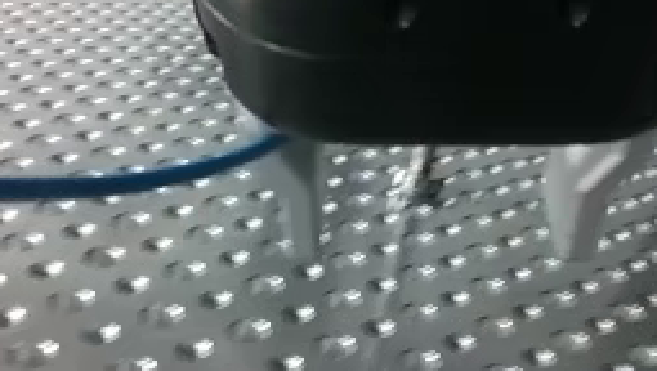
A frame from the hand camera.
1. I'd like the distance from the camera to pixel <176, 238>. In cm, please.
Approximately 21.1 cm.
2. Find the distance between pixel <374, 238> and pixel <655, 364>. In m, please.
Approximately 0.084 m.
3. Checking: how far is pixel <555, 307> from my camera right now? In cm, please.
Approximately 21.0 cm.
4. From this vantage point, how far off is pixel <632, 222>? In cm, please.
Approximately 27.2 cm.
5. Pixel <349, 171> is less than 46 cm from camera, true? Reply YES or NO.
YES.
